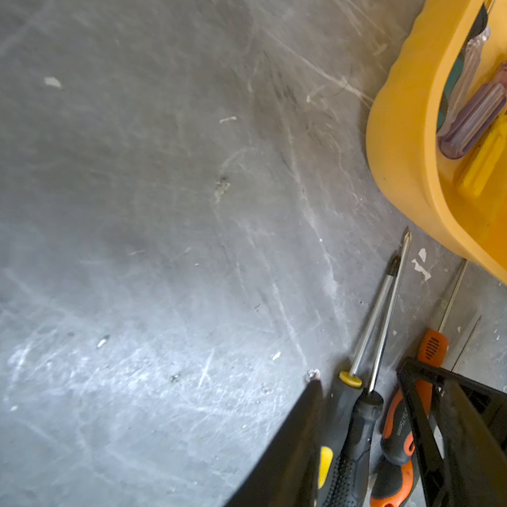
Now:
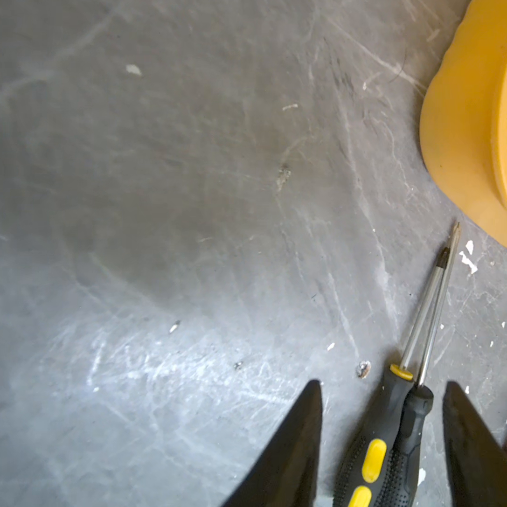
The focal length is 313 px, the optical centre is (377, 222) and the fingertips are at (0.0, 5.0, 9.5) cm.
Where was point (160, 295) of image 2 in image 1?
[86, 310]
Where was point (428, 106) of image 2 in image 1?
[373, 119]
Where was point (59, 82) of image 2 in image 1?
out of view
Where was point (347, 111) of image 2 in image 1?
[289, 123]
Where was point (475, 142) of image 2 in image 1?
[408, 158]
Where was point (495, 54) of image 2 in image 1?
[424, 74]
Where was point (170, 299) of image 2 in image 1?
[97, 314]
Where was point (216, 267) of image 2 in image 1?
[149, 280]
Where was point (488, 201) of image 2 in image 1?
[430, 214]
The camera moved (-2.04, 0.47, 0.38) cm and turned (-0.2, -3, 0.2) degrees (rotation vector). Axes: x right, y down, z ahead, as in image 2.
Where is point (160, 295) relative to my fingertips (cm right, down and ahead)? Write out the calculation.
Same point in image 1: (86, 310)
Lens distortion: small
Corrected for the turn = (86, 310) rotated by (0.2, 3, -0.2) degrees = (116, 306)
Parallax in x = 116 − 160 = -44 px
Pixels from centre = 116 − 377 = -261 px
Depth = (focal length × move right − pixels from centre × move ahead) / parallax = (313 × (-2.04) − (-261) × 0.38) / (-44) = (-638.52 − (-99.18)) / (-44) = -539.34 / (-44) = 12.3 cm
Right of the camera ≈ -8.5 cm
Down from the camera ≈ 2.7 cm
From the fingertips = (right, down, depth) − fingertips = (-8.5, 2.7, 12.3) − (0.0, 5.0, 9.5) = (-8.5, -2.3, 2.8) cm
Between the fingers? no
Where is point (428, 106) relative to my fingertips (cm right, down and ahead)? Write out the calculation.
Same point in image 1: (373, 119)
Lens distortion: small
Corrected for the turn = (373, 119) rotated by (0.2, 3, -0.2) degrees = (389, 118)
Parallax in x = 389 − 428 = -39 px
Pixels from centre = 389 − 377 = 12 px
Depth = (focal length × move right − pixels from centre × move ahead) / parallax = (313 × (-2.04) − 12 × 0.38) / (-39) = (-638.52 − 4.56) / (-39) = -643.08 / (-39) = 16.5 cm
Right of the camera ≈ 2.7 cm
Down from the camera ≈ -5.7 cm
From the fingertips = (right, down, depth) − fingertips = (2.7, -5.7, 16.5) − (0.0, 5.0, 9.5) = (2.7, -10.7, 7.0) cm
Between the fingers? no
